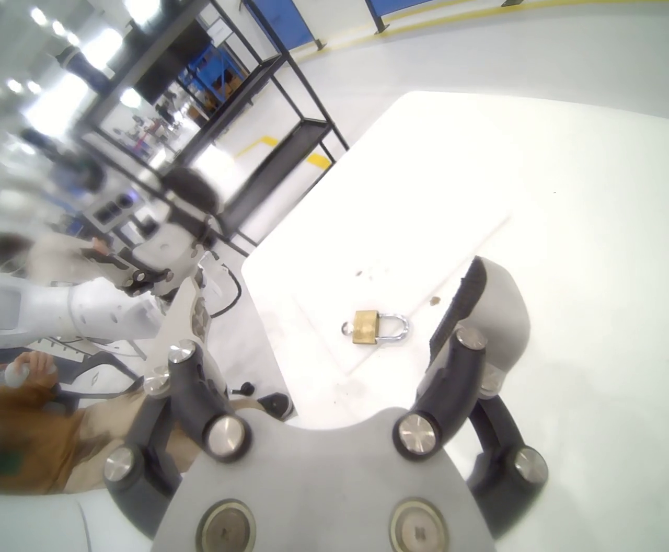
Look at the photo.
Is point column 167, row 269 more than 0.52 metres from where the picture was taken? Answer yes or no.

no

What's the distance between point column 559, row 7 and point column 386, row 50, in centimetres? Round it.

133 centimetres

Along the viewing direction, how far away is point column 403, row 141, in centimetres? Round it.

50 centimetres

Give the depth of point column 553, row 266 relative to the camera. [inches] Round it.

10 inches

